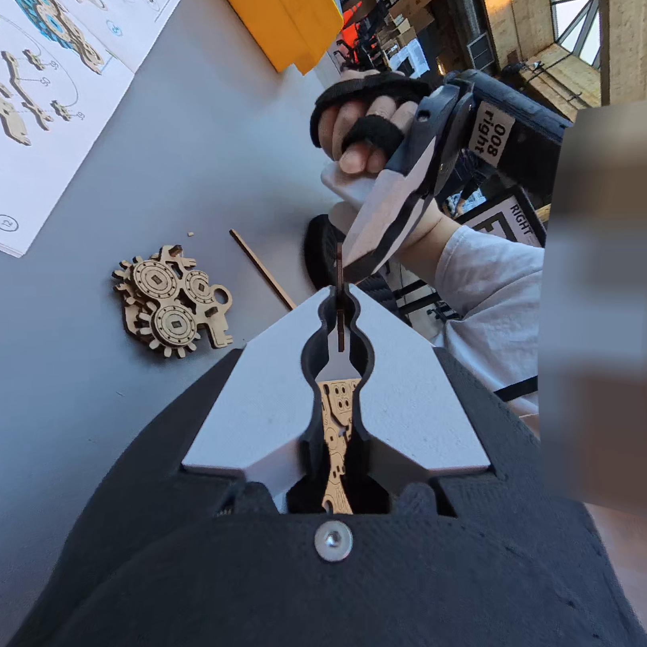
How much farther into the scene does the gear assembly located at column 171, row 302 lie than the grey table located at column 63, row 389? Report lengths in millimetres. 33 millimeters
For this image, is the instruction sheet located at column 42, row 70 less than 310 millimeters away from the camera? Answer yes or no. yes
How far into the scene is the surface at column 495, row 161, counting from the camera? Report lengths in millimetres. 234 millimeters
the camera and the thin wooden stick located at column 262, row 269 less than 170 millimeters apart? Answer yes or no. no
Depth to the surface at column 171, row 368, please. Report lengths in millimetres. 155 millimeters
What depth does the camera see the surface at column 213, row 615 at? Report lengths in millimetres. 45 millimeters
